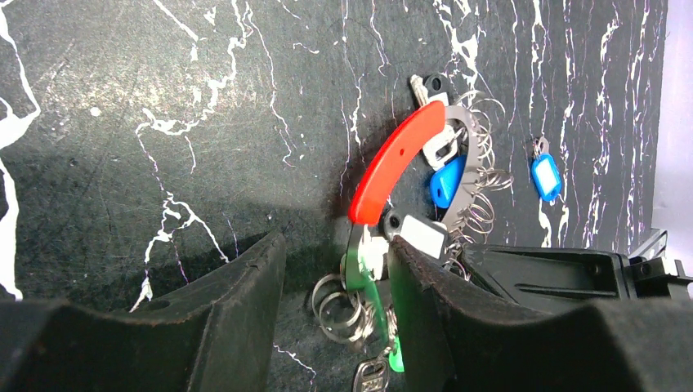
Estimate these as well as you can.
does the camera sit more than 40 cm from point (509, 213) no
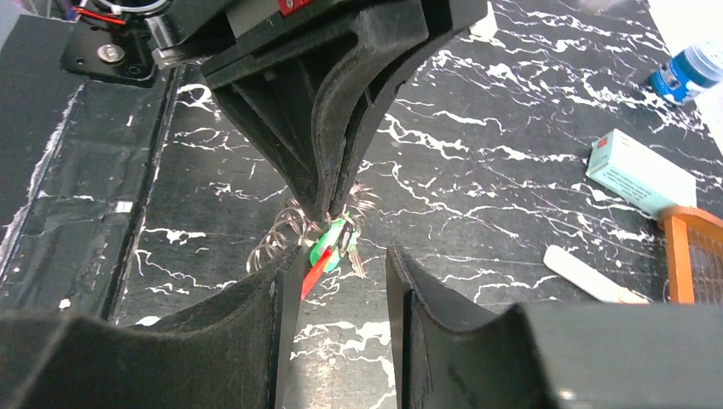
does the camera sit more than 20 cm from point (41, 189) yes
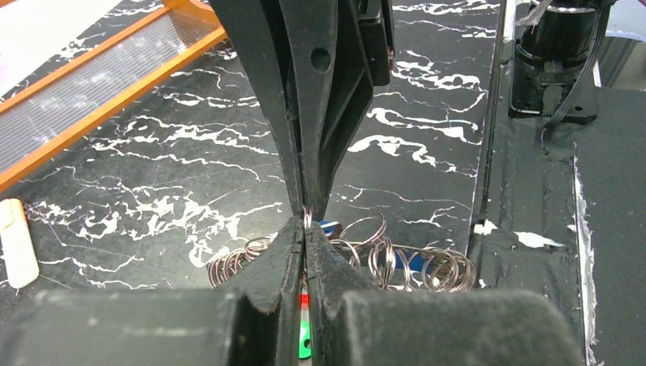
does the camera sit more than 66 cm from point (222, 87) no
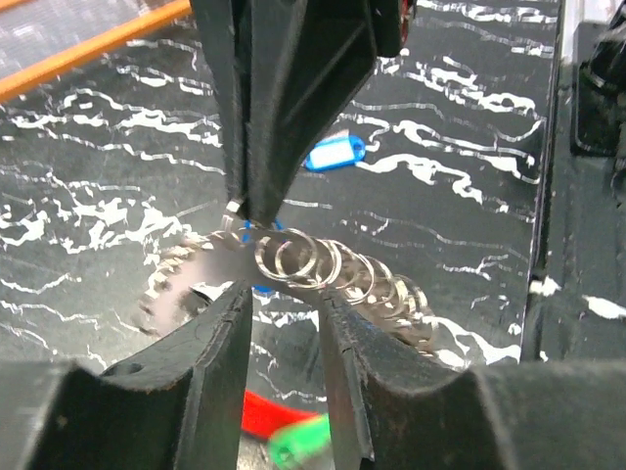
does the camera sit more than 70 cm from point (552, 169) no
